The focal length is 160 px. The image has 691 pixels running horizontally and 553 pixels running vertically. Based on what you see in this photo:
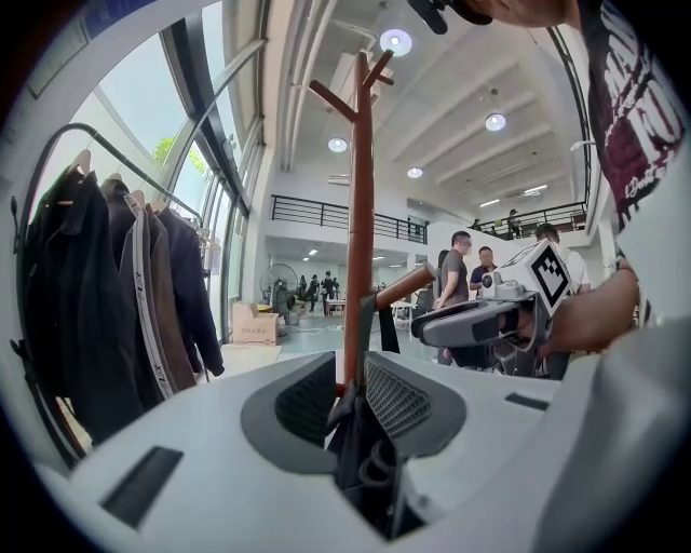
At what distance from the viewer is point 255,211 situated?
3.307 meters

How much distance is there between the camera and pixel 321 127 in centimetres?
364.3

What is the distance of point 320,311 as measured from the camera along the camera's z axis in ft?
16.438

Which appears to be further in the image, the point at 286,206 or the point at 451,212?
the point at 451,212

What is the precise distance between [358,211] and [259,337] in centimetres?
284.1

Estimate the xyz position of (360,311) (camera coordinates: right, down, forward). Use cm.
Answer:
(1.4, 4.0, 17.4)

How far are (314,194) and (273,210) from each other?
1.363 metres

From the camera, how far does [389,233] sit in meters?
5.544

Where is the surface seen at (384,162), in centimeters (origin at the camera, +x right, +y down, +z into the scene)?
(141.7, -425.8, 538.9)

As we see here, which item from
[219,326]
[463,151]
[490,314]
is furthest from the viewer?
[463,151]

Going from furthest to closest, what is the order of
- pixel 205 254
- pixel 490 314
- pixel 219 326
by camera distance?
pixel 219 326 > pixel 205 254 > pixel 490 314

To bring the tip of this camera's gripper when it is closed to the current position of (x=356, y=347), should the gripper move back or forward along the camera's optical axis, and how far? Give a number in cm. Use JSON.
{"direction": "forward", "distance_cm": 6.6}

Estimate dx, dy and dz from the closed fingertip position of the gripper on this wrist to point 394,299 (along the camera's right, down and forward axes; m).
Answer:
(0.037, -0.029, 0.042)

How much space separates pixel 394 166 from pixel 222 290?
6685mm

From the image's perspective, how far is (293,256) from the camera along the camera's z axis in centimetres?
531.2

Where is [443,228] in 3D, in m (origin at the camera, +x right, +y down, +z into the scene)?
(3.551, -1.718, 5.427)

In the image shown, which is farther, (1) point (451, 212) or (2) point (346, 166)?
(1) point (451, 212)

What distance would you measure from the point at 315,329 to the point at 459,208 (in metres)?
7.839

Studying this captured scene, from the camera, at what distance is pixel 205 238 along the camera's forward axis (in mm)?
676

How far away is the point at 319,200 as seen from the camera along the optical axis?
4851mm

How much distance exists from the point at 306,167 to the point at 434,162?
4668 millimetres

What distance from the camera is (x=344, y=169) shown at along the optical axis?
4.986 meters

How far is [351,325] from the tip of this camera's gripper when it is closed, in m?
0.073

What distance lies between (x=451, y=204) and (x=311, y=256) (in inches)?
255.43

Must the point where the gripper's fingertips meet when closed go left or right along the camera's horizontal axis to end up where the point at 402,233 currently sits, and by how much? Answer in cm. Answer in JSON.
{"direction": "right", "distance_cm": 200.1}

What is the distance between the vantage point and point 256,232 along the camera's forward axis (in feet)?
10.848

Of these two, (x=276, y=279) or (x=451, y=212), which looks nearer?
(x=276, y=279)
